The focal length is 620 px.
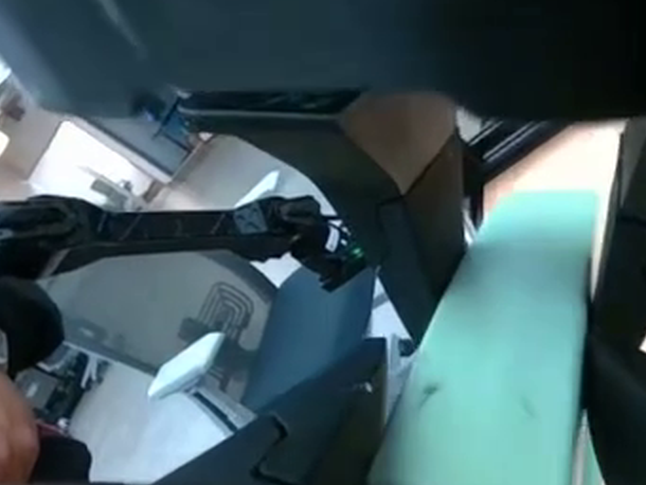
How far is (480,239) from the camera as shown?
0.434 feet

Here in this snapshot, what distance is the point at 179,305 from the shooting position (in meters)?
1.80

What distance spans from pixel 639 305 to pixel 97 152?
458.5 cm

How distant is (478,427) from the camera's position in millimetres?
84

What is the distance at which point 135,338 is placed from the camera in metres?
1.69

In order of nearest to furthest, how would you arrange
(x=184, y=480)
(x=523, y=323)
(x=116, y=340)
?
(x=184, y=480) < (x=523, y=323) < (x=116, y=340)

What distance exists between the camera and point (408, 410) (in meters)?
0.09

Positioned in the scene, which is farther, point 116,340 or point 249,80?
point 116,340

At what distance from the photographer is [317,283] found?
1742 mm

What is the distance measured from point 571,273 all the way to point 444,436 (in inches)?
1.89

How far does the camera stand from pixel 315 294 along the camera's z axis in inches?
66.79

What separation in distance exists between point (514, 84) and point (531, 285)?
79 millimetres

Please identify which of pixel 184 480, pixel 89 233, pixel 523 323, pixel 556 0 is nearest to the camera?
pixel 556 0

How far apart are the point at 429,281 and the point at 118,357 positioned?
5.367 ft

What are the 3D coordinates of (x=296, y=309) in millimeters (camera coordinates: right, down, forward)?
(-67, 190, 1754)

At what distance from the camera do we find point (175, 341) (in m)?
1.74

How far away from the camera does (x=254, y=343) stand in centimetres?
185.6

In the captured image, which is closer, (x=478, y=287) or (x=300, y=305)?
(x=478, y=287)

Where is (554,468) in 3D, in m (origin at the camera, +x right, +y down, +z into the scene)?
(0.030, 0.030, 0.075)

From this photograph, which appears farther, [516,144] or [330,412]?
[516,144]

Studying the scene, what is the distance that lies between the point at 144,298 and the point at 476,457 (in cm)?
175.9

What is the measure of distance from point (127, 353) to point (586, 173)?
1.39 metres

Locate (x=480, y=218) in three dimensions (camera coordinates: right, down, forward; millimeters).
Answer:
(168, -25, 635)
